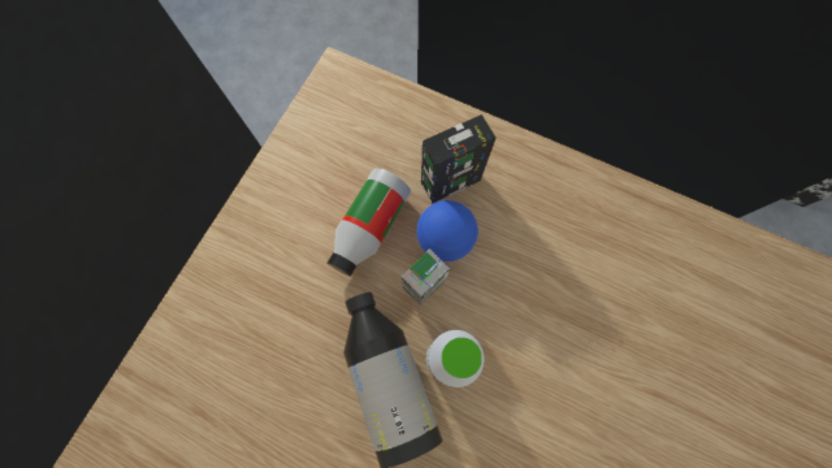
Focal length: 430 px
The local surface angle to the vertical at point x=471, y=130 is 90°.
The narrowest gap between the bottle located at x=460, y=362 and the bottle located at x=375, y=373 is 0.011 m.
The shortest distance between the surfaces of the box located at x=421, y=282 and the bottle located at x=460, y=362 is 0.040 m.
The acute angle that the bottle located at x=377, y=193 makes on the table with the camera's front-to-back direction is 28°.
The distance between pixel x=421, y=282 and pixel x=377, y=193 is 0.112 m.
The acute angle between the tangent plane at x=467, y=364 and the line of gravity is 90°.
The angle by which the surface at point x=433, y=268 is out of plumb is 90°.
